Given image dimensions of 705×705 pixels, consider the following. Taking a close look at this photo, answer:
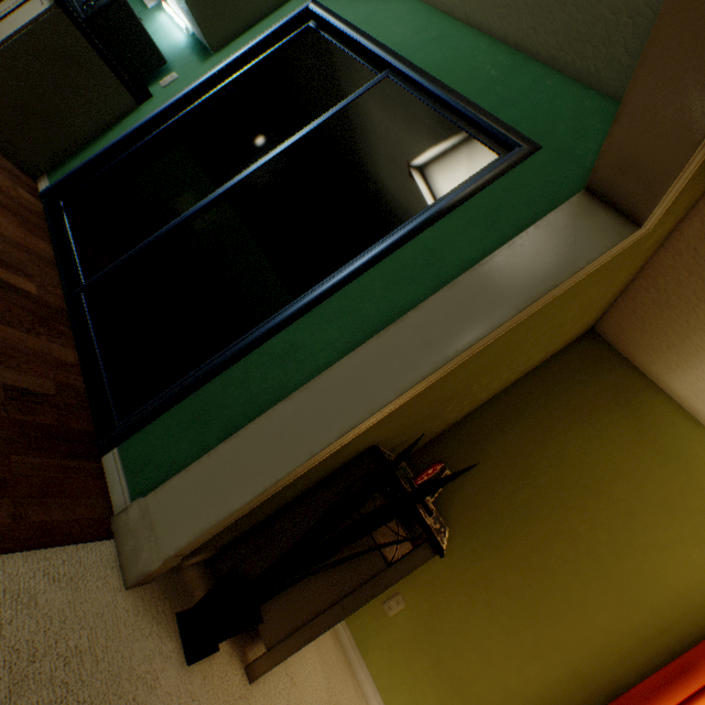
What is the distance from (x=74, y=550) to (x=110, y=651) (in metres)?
0.31

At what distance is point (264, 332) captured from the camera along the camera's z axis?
1.43m

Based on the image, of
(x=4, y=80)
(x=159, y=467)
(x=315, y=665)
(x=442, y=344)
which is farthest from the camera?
(x=4, y=80)

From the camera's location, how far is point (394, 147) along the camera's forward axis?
2922 mm

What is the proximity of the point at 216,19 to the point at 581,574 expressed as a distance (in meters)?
3.98

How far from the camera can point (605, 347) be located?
2346 mm

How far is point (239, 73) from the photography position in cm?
230

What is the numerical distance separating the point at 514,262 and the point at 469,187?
1.33 feet

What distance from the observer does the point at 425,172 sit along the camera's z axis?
273cm

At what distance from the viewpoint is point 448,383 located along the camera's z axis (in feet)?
4.89

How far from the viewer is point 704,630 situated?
1.76 m

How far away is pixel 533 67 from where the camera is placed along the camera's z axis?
62.0 inches

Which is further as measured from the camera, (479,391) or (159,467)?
(479,391)

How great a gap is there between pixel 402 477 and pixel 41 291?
1.97m

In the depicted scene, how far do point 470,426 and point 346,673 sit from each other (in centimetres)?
161

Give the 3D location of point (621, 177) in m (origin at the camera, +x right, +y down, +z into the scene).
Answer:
(0.86, -0.56, 1.12)

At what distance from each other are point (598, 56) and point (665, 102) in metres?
0.69

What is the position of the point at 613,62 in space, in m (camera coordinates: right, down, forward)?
(0.98, -1.09, 1.32)

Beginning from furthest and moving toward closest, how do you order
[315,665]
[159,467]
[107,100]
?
[107,100]
[315,665]
[159,467]

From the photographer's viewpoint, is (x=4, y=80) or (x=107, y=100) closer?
(x=4, y=80)

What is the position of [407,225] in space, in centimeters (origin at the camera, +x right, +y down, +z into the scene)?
(22, -52, 144)

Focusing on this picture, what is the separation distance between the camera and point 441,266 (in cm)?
134

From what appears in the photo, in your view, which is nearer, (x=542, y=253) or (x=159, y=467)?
(x=542, y=253)
